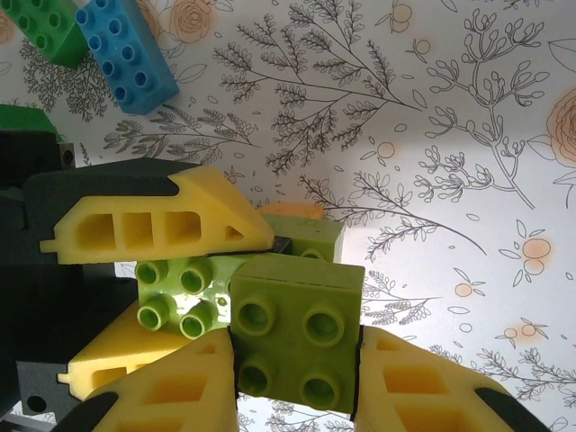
Q: Is less or more of the dark green brick seen at <40, 31> found on the photo's right half than on its left half?
A: less
Q: Swinging the camera to the right, is the blue brick seen at <127, 58> lost from view earlier or later than the middle of the current shot?
A: earlier
Q: Which way should I push the dark green brick seen at <40, 31> to get it farther from the blue brick seen at <127, 58>: right or left, from the camera's view?
A: left
